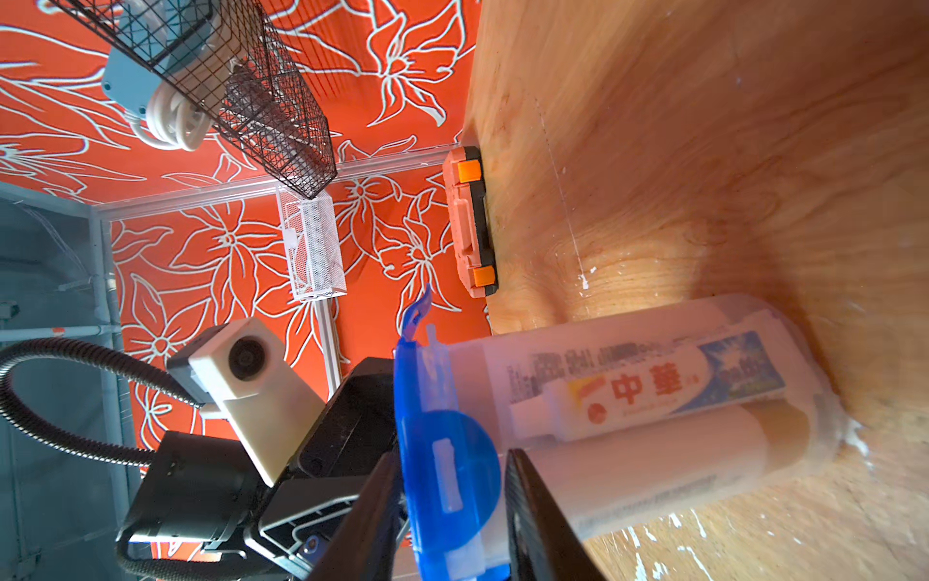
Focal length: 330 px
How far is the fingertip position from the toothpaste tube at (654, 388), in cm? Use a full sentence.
Right now, the toothpaste tube at (654, 388) is 6.9 cm from the gripper tips.
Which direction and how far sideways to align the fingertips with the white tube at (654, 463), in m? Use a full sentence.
The left/right displacement of the white tube at (654, 463) relative to the tool tip is 0.061 m to the right.
